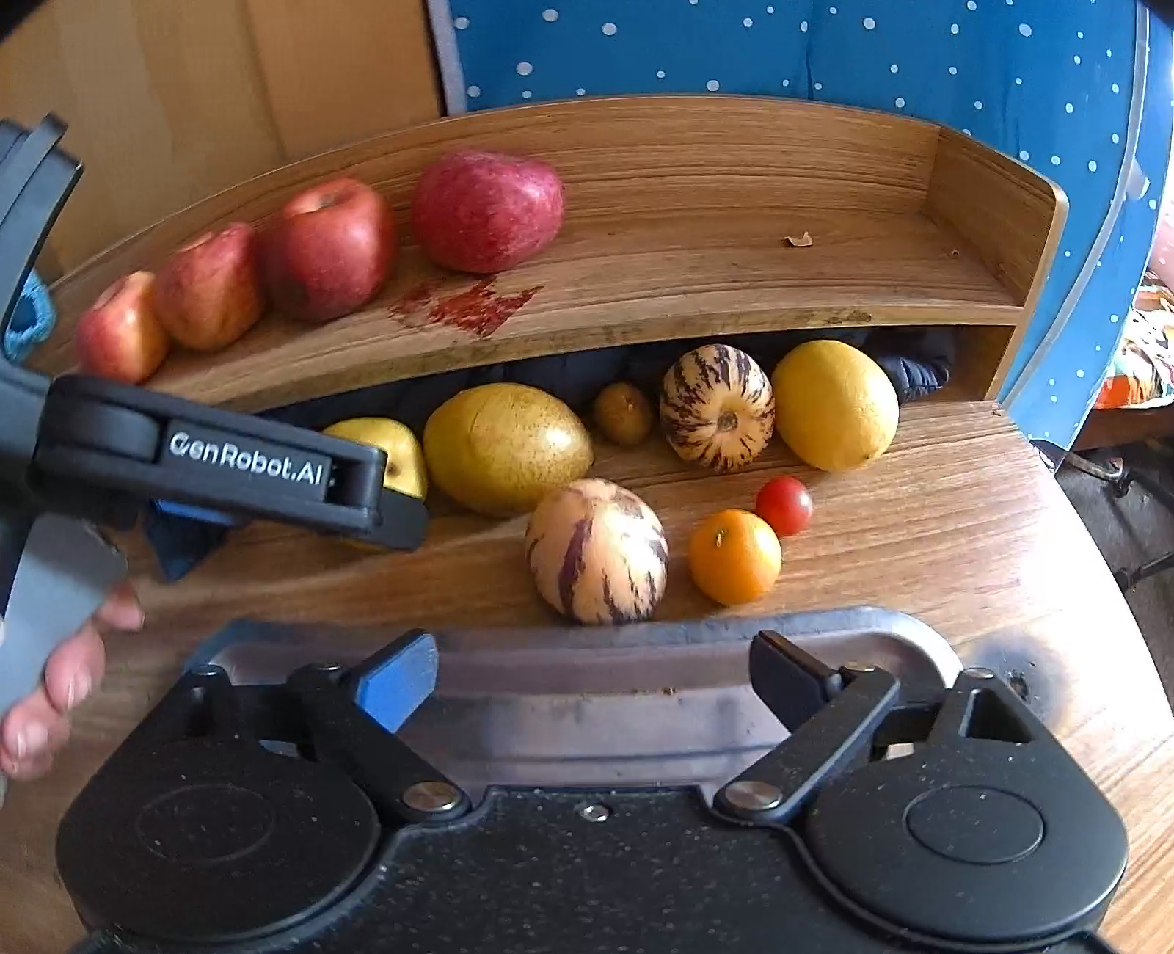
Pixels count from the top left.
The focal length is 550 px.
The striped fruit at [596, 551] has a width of 48 millimetres.
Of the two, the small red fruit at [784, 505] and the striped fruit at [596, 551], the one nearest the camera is the striped fruit.
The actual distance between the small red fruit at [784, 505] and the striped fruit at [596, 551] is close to 84 millimetres.
